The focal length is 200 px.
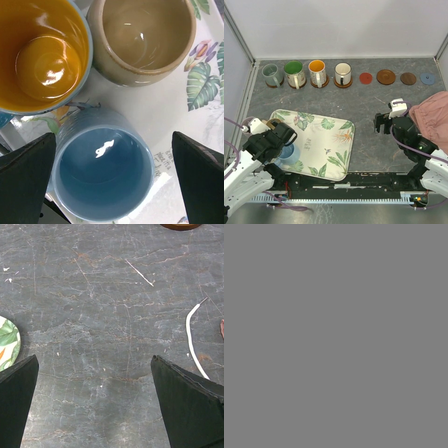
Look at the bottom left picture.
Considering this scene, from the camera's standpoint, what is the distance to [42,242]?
1.174 ft

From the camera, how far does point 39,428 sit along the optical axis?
0.866 feet

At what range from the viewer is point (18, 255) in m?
0.348

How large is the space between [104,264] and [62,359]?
0.175 m

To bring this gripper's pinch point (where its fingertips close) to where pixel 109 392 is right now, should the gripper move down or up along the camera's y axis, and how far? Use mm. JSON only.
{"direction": "down", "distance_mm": 61}

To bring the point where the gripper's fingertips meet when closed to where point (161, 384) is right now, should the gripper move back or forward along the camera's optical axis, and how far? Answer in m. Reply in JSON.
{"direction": "back", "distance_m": 0.019}

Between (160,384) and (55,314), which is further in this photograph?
(55,314)

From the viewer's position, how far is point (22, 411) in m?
0.114

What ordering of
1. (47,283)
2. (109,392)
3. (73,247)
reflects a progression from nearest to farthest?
(109,392) → (47,283) → (73,247)

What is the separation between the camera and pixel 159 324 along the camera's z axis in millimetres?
315

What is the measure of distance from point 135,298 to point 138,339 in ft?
0.228

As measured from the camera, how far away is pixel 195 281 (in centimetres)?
34.1

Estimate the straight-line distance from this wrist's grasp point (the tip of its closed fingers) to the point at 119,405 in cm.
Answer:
15.1

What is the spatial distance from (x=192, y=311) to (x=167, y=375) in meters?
0.227

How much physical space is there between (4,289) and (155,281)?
0.831 ft

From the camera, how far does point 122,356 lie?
0.298 metres

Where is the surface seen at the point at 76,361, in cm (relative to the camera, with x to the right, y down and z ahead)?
(-5.2, 3.8, 29.3)

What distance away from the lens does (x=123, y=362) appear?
0.295 metres

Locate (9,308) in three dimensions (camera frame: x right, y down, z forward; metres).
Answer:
(-0.167, -0.045, 0.316)

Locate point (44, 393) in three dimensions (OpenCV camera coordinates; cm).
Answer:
(-9.6, 8.2, 27.8)

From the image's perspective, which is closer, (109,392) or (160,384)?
(160,384)

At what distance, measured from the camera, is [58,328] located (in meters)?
0.308

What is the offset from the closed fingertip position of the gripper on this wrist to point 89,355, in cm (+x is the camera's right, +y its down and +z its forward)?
(-2.0, 1.2, 14.8)

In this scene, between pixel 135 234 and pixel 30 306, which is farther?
pixel 135 234

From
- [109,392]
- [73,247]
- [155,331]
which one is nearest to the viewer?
[109,392]

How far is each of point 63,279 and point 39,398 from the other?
0.193 meters

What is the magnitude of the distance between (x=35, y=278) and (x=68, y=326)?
107 mm
